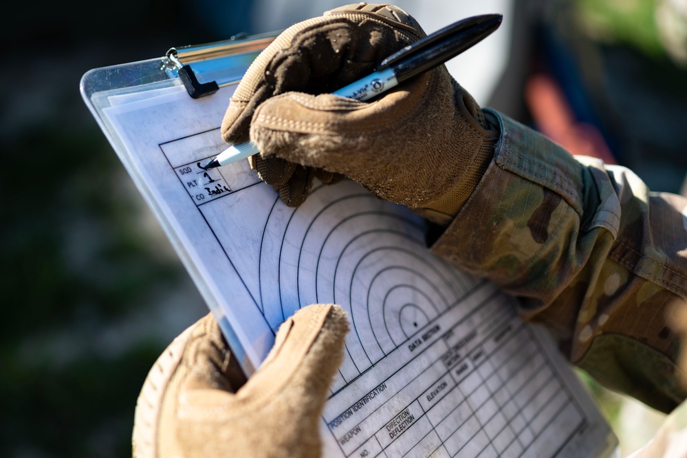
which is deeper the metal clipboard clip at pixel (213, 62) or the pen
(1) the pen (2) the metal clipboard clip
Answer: 2
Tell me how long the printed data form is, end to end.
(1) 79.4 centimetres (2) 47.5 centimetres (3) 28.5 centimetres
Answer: 3
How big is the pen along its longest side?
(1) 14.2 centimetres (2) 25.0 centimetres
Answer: 1
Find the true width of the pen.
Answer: 1.2 centimetres
